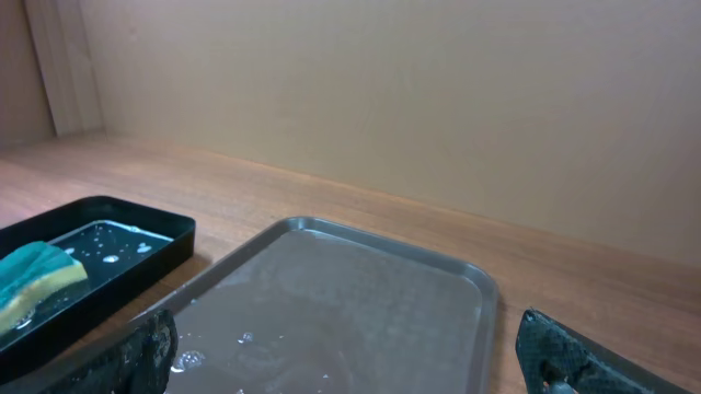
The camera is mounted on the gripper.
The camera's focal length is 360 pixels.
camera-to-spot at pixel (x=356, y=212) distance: 0.587 m
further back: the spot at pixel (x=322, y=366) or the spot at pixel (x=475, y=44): The spot at pixel (x=475, y=44)
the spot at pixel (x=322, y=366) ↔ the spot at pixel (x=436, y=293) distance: 0.163 m
